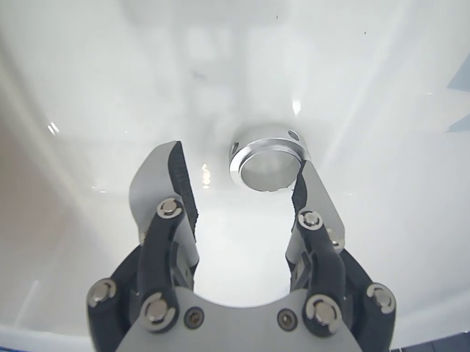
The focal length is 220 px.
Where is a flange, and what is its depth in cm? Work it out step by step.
Pixel: (267, 156)
Edge pixels: (229, 157), (308, 157)
Apparent size = 308 - 229 = 79 px
Actual size ~ 4.6 cm
Depth = focal length * actual size / apparent size = 220 * 4.6 / 79 = 12.8 cm
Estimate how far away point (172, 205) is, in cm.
8.9
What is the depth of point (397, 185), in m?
0.174
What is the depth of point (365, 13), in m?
0.088
